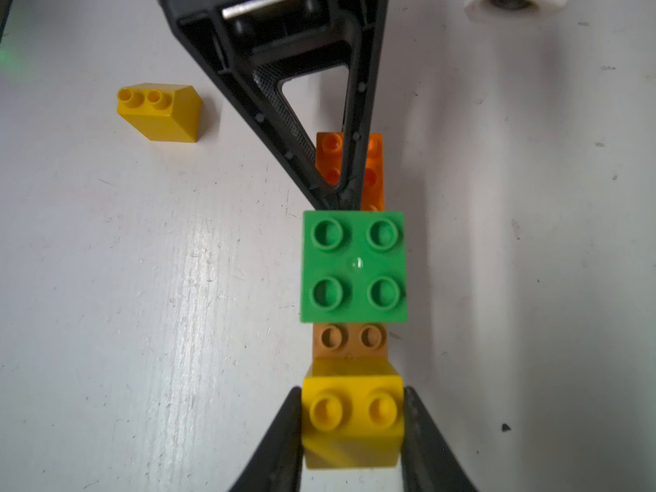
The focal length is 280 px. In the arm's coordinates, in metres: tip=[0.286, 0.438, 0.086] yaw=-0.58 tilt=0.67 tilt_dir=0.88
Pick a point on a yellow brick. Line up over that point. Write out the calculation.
Yellow brick: at (353, 419)
Going straight down, the gripper lands at: (351, 400)
Gap right in the picture: about 0.000 m
Gap up in the picture: about 0.000 m
Picture right, in the arm's axes = (cos(yaw), sin(yaw)) = (cos(-0.58), sin(-0.58)) = (0.836, -0.548)
Picture up, in the arm's axes = (-sin(yaw), cos(yaw)) = (0.548, 0.836)
Move = gap right * picture right + gap up * picture up = 0.000 * (0.836, -0.548) + 0.000 * (0.548, 0.836) = (0.000, 0.000) m
New position = tip + move = (0.286, 0.438) + (0.000, 0.000) = (0.286, 0.438) m
Length of the move = sqrt(0.000^2 + 0.000^2) = 0.000 m
Lined up before the move (within 0.02 m)? 0.000 < 0.02, so yes
